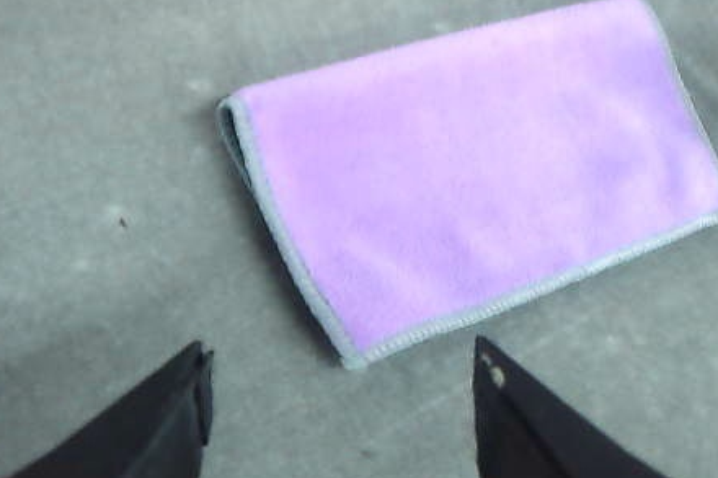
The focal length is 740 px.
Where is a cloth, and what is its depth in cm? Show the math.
Position in the image: (439, 180)
Endpoints: (428, 40), (535, 296)
Apparent span = √((535 − 428)² + (296 − 40)²) = 277 px
Real span ≈ 12.6 cm
Depth = focal length × real span ÷ apparent span = 740 × 12.6 ÷ 277 = 33.7 cm
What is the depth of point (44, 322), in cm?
25.8
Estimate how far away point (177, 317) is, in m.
0.271
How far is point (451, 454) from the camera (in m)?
0.277
